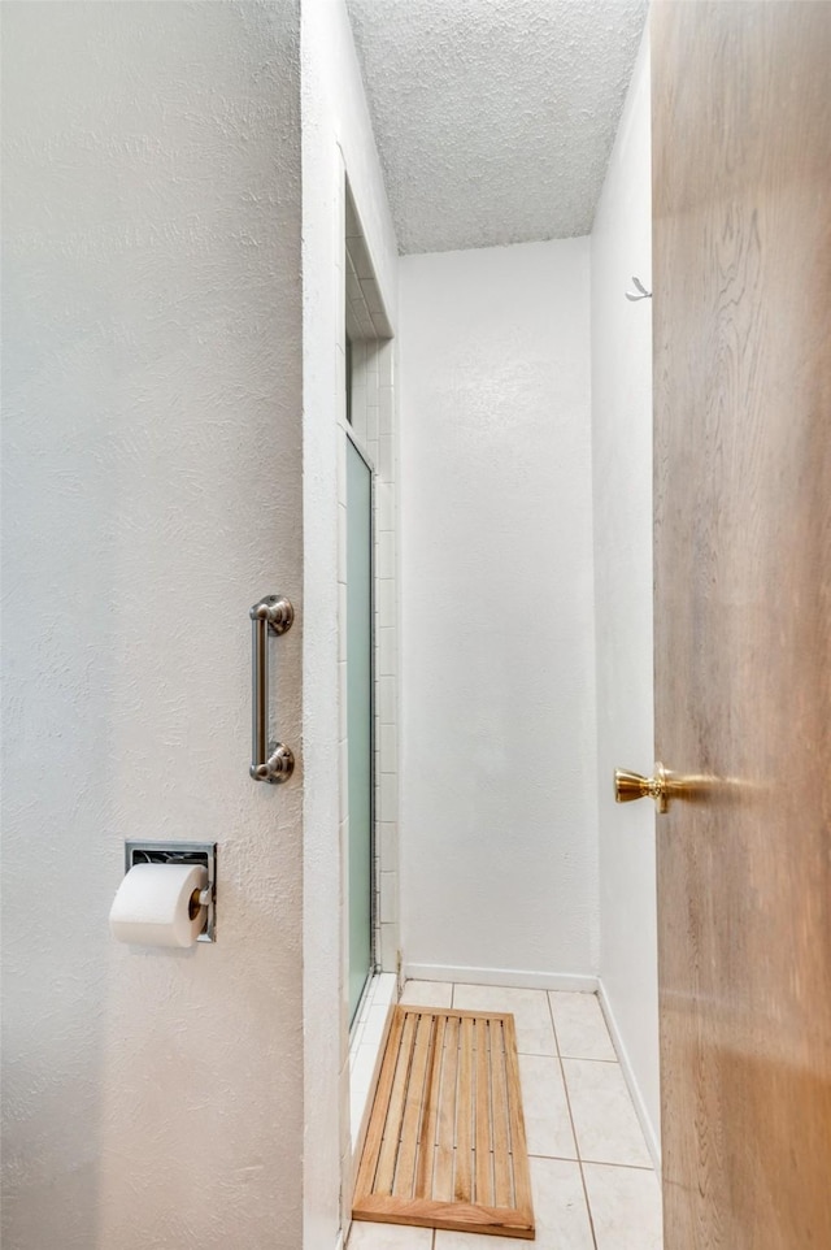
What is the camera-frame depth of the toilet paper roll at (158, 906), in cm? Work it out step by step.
Opposite edges: (111, 905), (207, 905)
True span across the line of sight ≈ 14.2 cm
Span in the image = 207 − 111 = 96 px
Focal length ≈ 620 px
Depth = focal length × true span / span in the image = 620 × 14.2 / 96 = 91.7 cm
